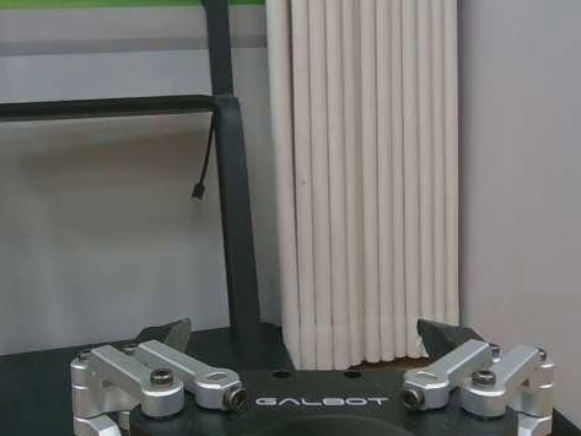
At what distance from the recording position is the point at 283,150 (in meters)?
0.933

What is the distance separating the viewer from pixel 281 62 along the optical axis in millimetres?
898

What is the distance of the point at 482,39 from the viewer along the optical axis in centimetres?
91.5

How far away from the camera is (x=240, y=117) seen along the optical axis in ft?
2.656

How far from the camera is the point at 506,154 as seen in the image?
0.882m

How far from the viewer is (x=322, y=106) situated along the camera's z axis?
0.915 meters

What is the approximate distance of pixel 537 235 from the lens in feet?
2.719

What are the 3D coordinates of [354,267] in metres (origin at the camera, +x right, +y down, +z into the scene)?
(0.131, 0.101, 0.994)

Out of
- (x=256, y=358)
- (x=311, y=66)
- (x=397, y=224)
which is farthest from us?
(x=397, y=224)

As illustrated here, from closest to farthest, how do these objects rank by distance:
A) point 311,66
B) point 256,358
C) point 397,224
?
1. point 256,358
2. point 311,66
3. point 397,224

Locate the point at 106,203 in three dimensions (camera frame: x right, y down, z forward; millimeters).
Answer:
(-396, -32, 1025)

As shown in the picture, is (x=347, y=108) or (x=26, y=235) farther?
(x=26, y=235)

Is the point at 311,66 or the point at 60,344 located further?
the point at 60,344

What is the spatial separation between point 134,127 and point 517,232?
780mm

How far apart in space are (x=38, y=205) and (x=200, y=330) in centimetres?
44.2

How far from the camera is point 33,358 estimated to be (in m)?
0.987

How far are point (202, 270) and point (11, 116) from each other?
0.528 m

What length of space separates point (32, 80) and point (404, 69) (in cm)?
73.9

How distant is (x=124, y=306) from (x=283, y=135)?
0.530 m

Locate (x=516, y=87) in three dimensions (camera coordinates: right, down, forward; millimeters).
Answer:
(393, -227, 840)

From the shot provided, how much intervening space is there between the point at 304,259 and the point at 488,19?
572 mm

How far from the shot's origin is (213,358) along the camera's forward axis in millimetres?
953

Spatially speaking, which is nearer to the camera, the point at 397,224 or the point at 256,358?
the point at 256,358
